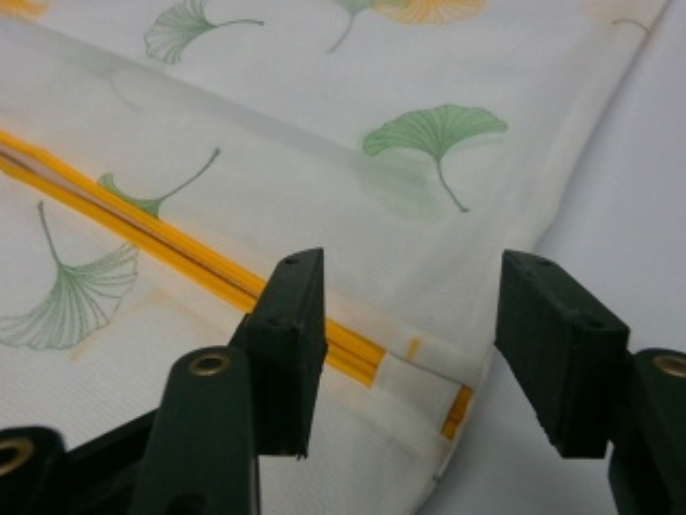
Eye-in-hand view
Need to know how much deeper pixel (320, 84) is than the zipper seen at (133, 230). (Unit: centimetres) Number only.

2.8

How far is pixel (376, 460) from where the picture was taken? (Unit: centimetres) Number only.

12.9

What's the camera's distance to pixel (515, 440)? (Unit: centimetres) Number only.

12.8

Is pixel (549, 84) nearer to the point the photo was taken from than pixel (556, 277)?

no

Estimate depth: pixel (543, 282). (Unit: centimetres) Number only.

8.3

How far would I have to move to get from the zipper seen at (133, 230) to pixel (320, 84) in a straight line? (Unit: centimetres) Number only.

10.1

